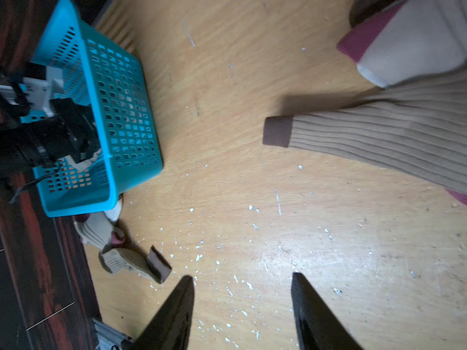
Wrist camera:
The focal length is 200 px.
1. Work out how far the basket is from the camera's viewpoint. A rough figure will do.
about 26cm
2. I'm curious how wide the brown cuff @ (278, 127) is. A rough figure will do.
about 3cm
